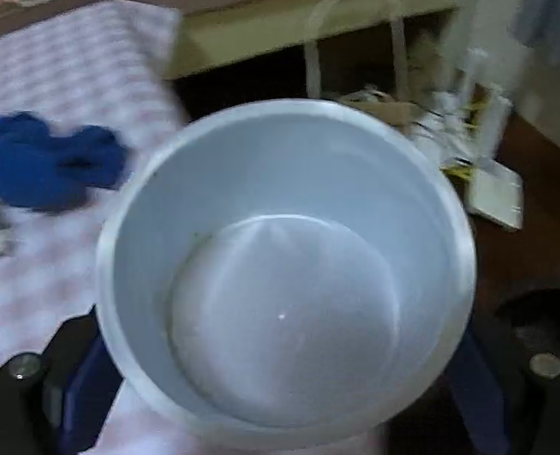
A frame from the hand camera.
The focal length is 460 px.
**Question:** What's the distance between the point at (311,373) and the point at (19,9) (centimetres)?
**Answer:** Straight line: 53.8 centimetres.

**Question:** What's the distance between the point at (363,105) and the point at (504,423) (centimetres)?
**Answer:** Straight line: 83.0 centimetres.

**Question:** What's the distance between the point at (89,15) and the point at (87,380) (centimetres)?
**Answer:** Straight line: 48.0 centimetres.

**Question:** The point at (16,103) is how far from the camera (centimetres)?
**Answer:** Depth: 34.7 centimetres.

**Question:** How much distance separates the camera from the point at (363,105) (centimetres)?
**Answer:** The depth is 84.7 centimetres.

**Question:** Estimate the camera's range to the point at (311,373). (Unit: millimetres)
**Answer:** Around 119 millimetres.

